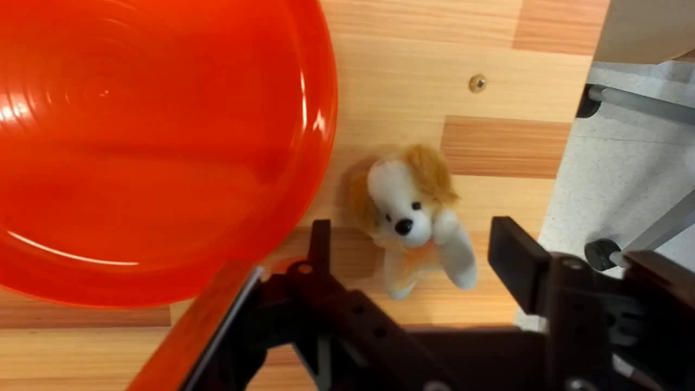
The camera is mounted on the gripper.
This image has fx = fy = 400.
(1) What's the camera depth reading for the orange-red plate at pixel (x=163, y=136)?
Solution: 16.9 centimetres
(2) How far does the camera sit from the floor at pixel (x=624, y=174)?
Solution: 81.9 centimetres
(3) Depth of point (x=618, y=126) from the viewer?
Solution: 78.2 centimetres
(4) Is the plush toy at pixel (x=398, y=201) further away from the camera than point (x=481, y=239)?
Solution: No
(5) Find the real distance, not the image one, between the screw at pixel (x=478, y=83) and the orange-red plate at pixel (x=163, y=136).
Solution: 13.7 centimetres
